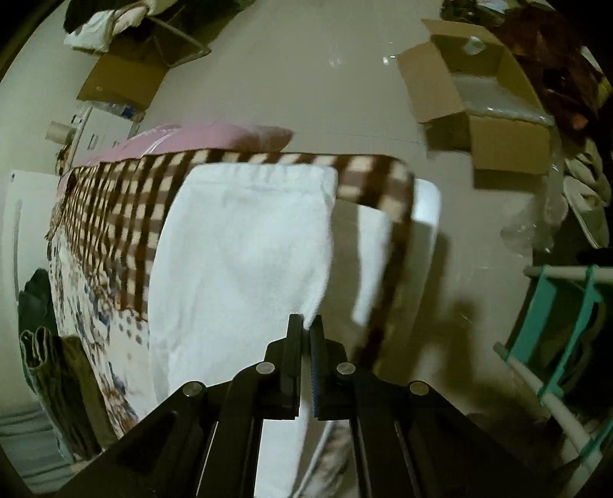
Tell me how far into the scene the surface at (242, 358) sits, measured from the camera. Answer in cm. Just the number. 13.4
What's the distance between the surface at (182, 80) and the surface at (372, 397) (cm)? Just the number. 132.2
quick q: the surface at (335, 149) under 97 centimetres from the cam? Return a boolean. True
